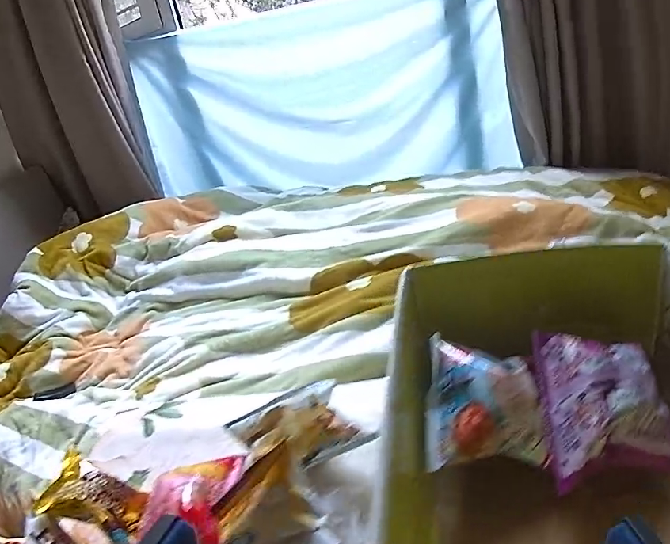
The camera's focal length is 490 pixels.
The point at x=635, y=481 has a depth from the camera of 299 millimeters.
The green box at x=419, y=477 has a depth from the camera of 308 millimeters.
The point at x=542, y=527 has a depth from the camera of 297 millimeters.
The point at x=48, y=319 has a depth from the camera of 1065 millimeters.
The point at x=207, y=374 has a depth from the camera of 850 millimeters.
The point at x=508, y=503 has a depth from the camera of 323 millimeters.
